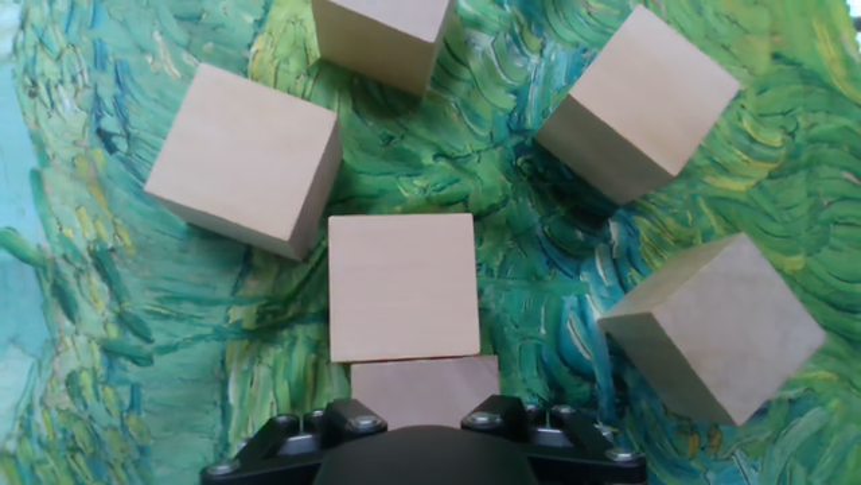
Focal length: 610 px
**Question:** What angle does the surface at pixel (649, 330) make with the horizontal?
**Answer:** 90°.

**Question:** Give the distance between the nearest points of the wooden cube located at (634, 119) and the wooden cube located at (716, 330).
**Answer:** 1.3 in.

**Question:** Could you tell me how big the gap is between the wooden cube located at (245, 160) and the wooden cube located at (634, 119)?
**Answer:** 4.0 in.

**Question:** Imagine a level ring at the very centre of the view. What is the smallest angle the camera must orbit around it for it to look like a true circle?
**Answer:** 11°.

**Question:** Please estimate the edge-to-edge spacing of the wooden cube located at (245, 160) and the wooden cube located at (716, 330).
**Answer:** 5.7 in.

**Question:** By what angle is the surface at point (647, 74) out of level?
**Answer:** 1°.

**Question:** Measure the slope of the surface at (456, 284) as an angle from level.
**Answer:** 2°.

